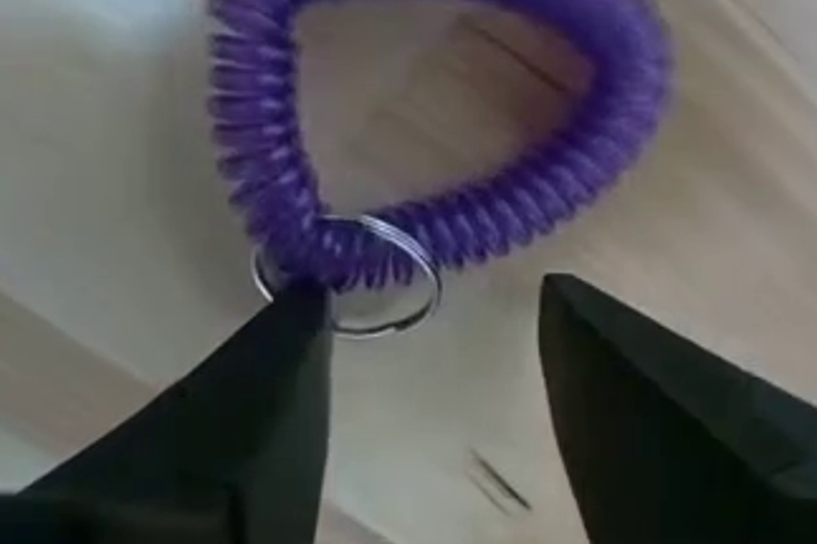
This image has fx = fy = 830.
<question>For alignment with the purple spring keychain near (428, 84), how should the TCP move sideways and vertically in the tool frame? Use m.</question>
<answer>0.004 m left, 0.032 m up</answer>
